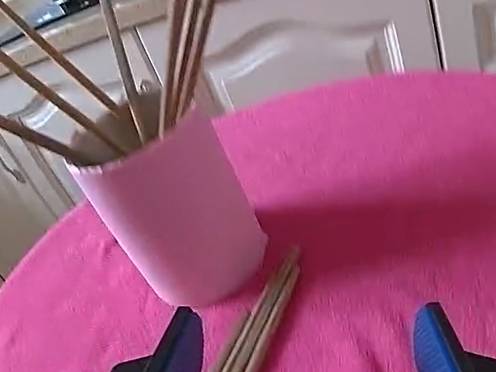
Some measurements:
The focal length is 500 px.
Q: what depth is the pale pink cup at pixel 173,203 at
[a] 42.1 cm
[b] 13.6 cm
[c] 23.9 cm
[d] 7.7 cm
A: c
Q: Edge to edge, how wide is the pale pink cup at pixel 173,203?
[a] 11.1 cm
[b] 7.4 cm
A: b
